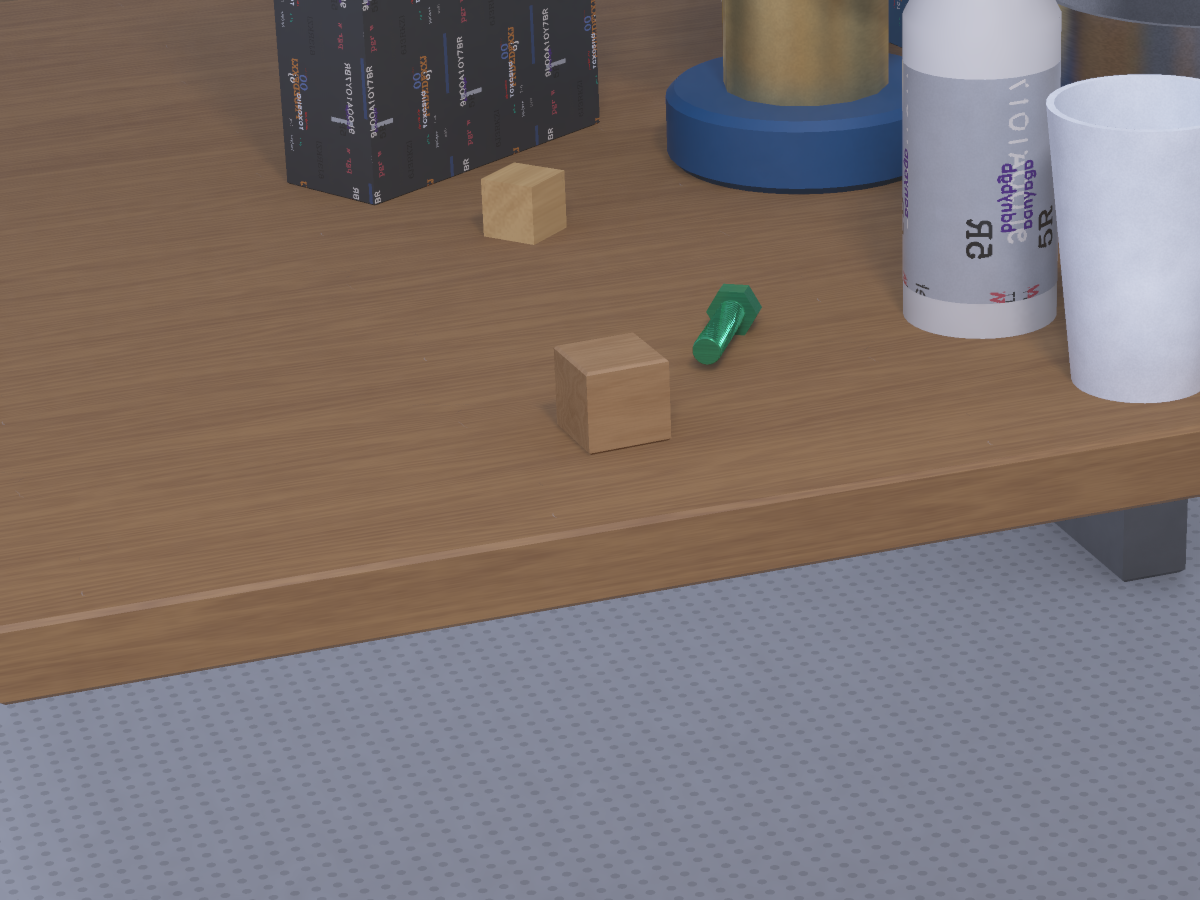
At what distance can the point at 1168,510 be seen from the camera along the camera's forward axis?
2857 millimetres

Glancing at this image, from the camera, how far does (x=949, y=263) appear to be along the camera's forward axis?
1.36 meters

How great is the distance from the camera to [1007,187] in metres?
1.35

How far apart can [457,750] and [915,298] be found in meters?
1.31

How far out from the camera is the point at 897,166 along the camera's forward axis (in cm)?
155.7

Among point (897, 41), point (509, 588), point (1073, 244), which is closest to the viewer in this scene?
point (509, 588)

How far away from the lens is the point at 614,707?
8.829 ft

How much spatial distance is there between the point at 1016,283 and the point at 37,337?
0.41 meters

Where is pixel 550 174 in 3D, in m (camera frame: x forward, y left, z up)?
(1.506, 0.022, 0.123)

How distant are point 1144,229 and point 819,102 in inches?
12.65

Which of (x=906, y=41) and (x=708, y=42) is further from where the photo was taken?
(x=708, y=42)

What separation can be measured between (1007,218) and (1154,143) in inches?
4.47

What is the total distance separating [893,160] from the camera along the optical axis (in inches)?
61.19

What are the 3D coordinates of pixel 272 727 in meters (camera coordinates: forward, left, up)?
(2.681, 0.260, -0.220)

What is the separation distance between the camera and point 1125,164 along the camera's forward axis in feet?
4.12

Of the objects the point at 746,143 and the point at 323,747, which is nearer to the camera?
the point at 746,143

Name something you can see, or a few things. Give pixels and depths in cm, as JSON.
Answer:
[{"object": "bolt", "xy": [726, 321], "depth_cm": 136.2}]

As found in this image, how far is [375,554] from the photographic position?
119.6 cm
